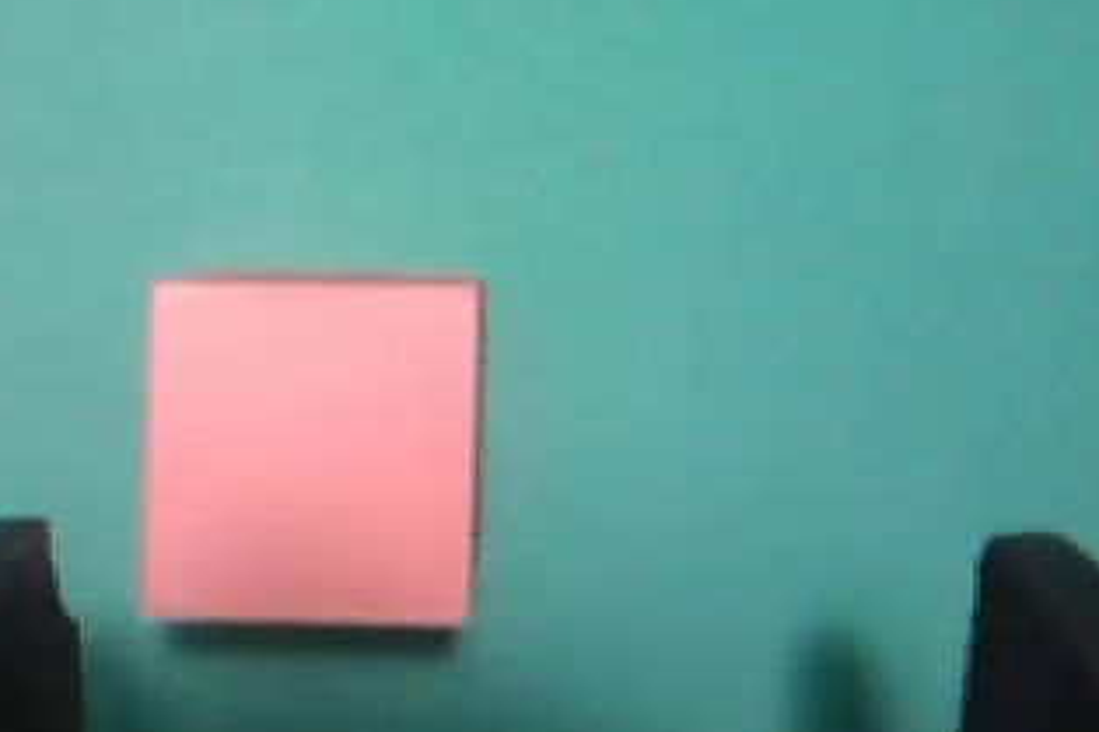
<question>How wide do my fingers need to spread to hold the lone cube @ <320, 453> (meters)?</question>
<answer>0.03 m</answer>
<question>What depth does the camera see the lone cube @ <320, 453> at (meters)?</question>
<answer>0.16 m</answer>
